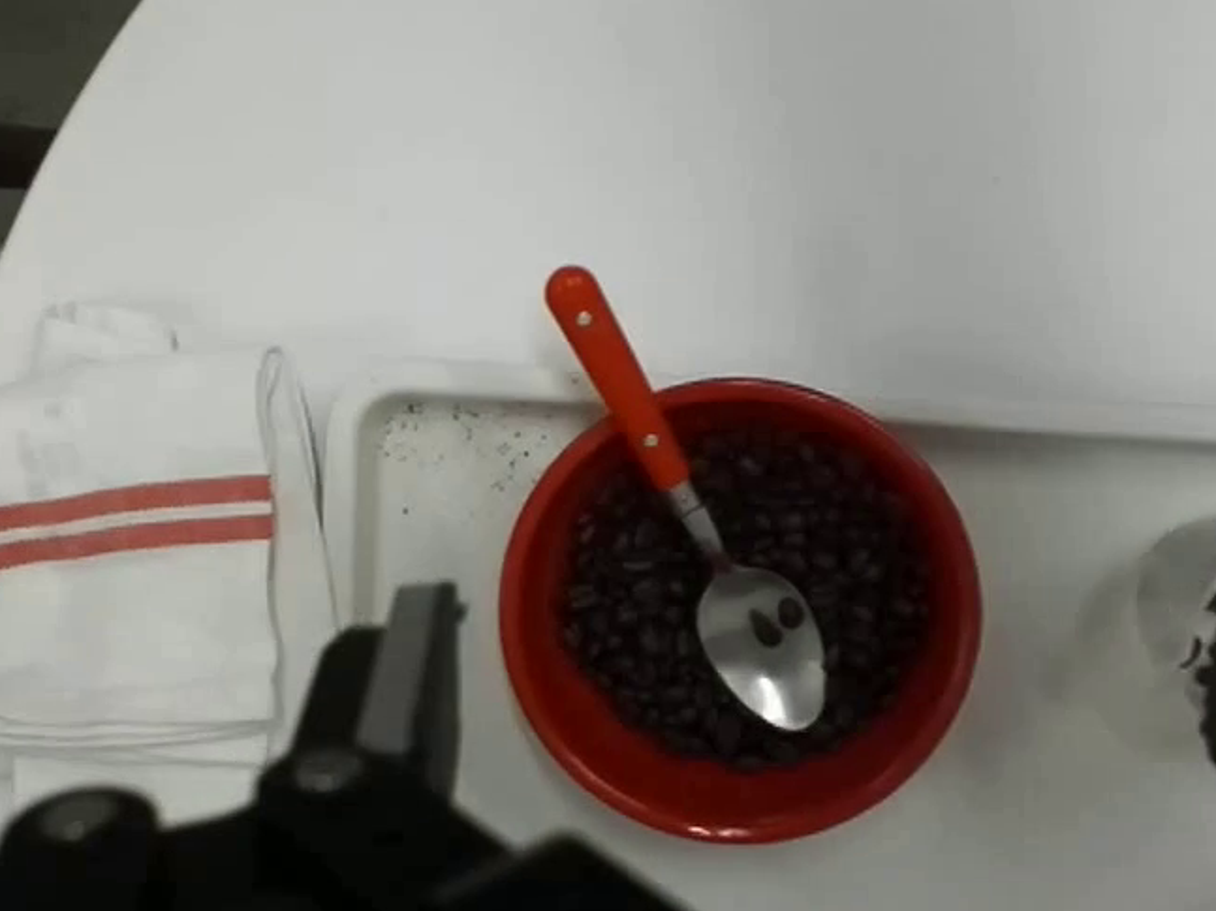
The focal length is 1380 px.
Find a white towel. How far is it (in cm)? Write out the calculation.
Pixel: (111, 470)
Endpoints: (119, 761), (134, 310)
Apparent span = √((134 - 119)² + (761 - 310)²) = 451 px
True span ≈ 17.1 cm
Distance = focal length · true span / apparent span = 1380 · 17.1 / 451 = 52.3 cm
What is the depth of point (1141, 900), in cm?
52.3
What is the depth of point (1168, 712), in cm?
50.3
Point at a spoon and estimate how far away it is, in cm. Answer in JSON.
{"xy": [763, 648], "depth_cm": 50.0}
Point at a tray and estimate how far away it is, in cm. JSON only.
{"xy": [1064, 836], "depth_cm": 52.4}
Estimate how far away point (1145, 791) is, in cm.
51.8
